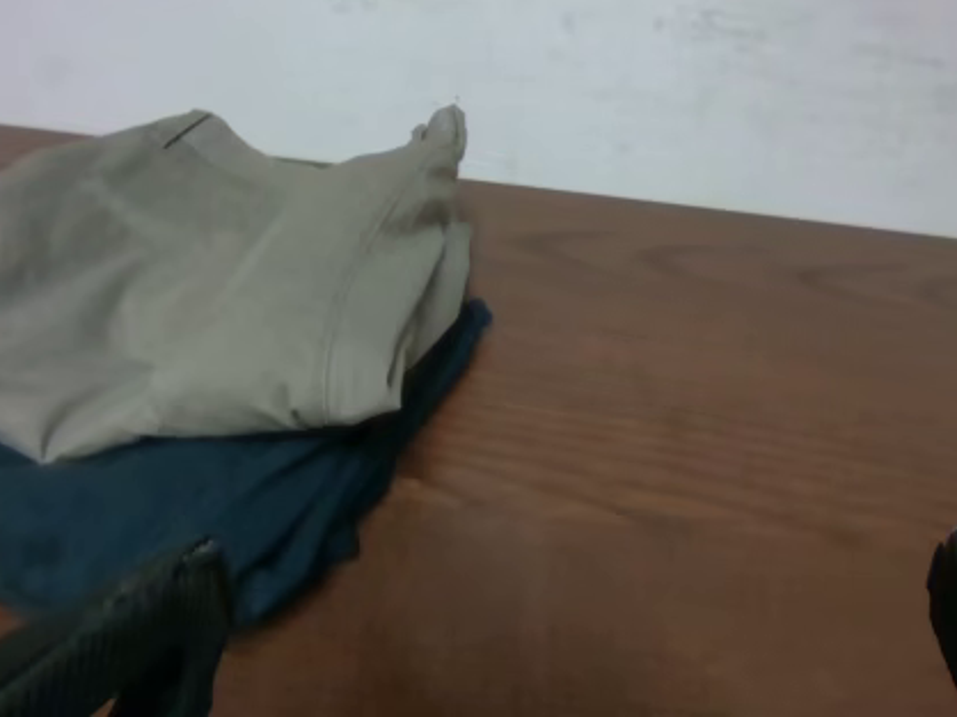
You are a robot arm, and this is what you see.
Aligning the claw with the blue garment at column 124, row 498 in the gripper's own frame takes 15.5 cm to the left and 9.5 cm down.
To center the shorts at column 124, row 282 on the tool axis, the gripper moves 20.1 cm to the left and 6.0 cm down.
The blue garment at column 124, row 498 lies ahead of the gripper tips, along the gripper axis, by 12.3 cm.
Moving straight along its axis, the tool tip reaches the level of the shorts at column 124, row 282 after 22.3 cm.
